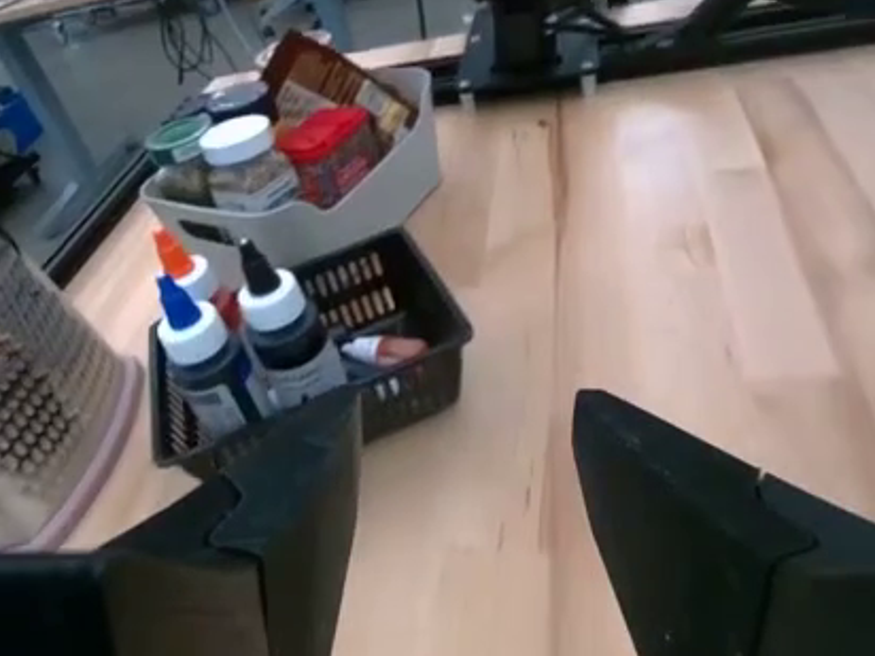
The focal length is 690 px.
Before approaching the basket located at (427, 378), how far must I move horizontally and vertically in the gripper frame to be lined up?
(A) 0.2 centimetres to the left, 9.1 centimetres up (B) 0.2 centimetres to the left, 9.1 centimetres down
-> B
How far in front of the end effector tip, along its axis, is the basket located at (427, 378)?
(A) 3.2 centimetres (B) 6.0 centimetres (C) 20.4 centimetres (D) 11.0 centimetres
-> C
